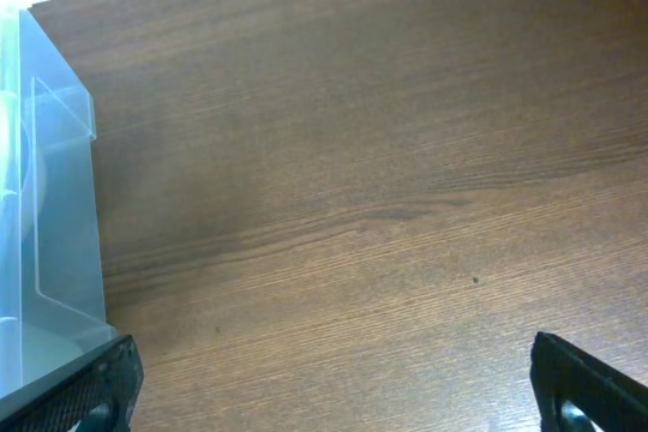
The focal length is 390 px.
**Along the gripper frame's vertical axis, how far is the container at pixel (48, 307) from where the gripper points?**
Down 9.0 cm

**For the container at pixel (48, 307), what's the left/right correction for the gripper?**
Left 18.4 cm

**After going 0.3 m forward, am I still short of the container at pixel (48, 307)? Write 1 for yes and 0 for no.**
0

